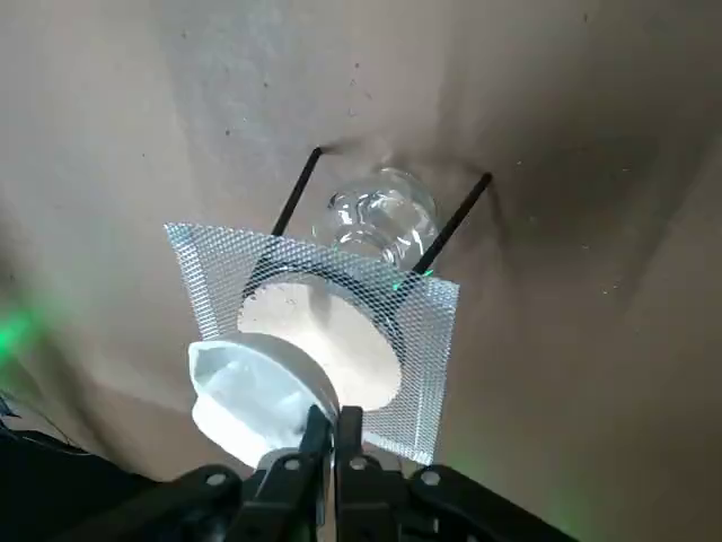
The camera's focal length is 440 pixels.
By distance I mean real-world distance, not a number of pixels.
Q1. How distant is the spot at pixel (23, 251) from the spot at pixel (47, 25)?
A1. 0.29 m

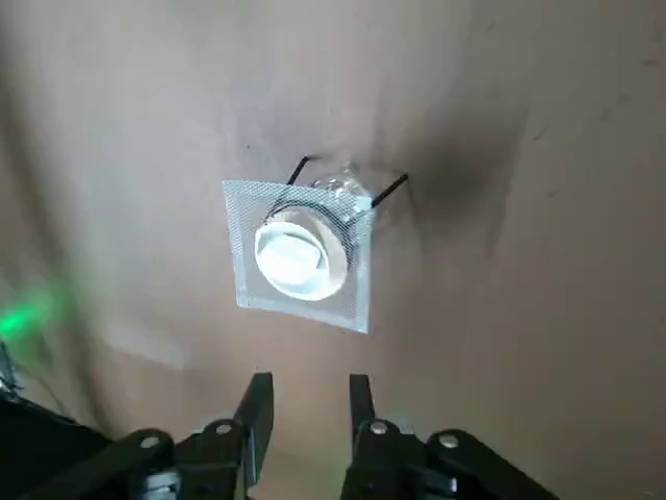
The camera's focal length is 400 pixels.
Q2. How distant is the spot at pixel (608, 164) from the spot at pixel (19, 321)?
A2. 1.02 m

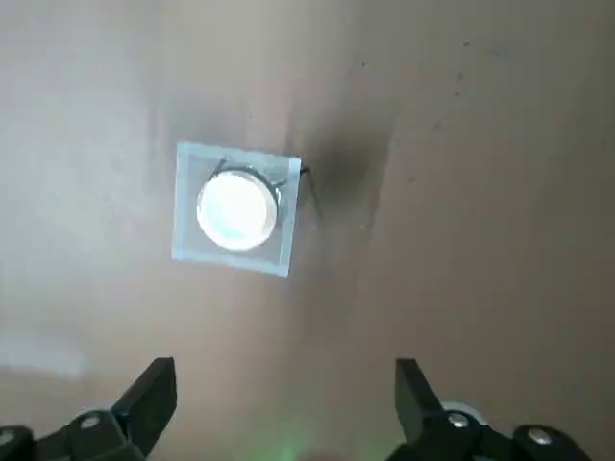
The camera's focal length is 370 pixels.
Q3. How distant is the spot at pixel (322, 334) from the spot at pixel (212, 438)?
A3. 0.28 m

